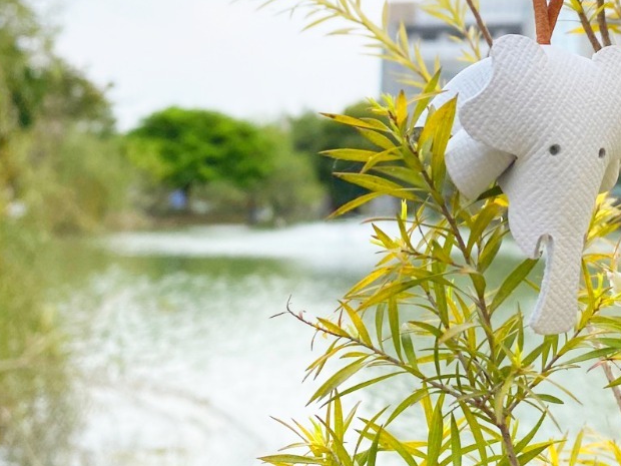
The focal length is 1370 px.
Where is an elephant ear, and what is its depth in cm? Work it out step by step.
Location: (507, 95)
Edges: (489, 145), (528, 38)
Size in pixels = √((528 - 489)² + (145 - 38)²) = 114 px
Actual size ≈ 2.6 cm
Depth = focal length · actual size / size in pixels = 1370 · 2.6 / 114 = 31.2 cm
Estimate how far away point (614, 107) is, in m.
0.322
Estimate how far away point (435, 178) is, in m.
0.325
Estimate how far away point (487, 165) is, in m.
0.322
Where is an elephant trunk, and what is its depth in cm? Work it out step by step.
Location: (559, 286)
Edges: (552, 333), (566, 237)
Size in pixels = √((566 - 552)² + (333 - 237)²) = 97 px
Actual size ≈ 2.2 cm
Depth = focal length · actual size / size in pixels = 1370 · 2.2 / 97 = 31.1 cm
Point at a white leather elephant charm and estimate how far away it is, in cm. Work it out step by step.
Location: (548, 149)
Edges: (546, 45), (550, 332)
Size in pixels = √((550 - 546)² + (332 - 45)²) = 287 px
Actual size ≈ 6.6 cm
Depth = focal length · actual size / size in pixels = 1370 · 6.6 / 287 = 31.5 cm
